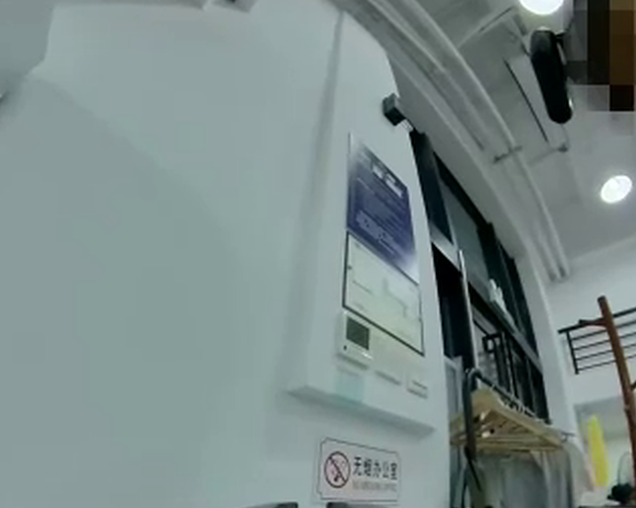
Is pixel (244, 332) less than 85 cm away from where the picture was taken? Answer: Yes
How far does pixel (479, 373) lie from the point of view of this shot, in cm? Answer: 84 cm
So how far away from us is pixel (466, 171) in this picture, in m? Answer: 3.67 m
